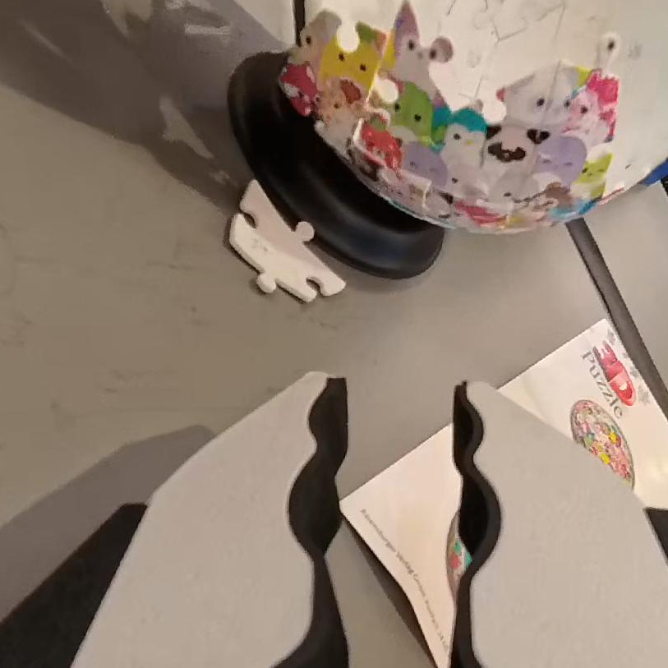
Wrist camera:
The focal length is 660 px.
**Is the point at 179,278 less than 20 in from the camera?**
Yes

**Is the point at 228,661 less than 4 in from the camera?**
Yes

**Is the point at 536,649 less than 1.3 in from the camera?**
No

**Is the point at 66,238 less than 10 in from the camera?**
Yes

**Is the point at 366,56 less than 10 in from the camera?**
Yes

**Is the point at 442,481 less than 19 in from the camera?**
Yes

